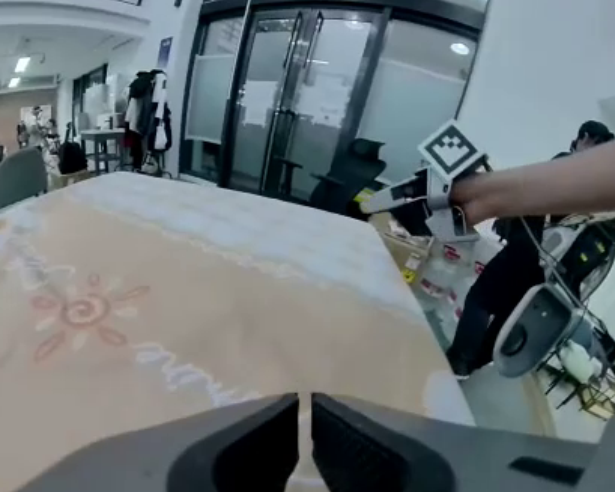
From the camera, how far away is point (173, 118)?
9.564 ft

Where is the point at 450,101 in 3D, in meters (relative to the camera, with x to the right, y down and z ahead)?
(1.376, -1.463, 1.888)

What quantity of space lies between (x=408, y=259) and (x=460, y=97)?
1.779 m

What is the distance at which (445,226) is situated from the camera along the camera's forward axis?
29.7 cm

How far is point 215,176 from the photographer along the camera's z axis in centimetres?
329.8

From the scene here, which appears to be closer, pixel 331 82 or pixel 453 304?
pixel 453 304

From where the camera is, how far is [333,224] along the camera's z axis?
0.495 m

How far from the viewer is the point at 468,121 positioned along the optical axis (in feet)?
5.502

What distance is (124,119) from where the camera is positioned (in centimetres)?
258.3

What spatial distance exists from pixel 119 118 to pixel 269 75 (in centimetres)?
222.2

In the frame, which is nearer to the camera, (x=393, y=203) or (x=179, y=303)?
(x=179, y=303)

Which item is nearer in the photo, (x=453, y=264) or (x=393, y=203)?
(x=393, y=203)

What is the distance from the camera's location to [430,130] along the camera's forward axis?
6.752ft

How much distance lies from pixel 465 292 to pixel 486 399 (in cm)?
77.4

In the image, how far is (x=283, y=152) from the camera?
8.917 ft

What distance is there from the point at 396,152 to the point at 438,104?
2.138ft

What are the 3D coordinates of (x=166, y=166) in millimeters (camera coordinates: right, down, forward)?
(-2130, -1279, 3123)
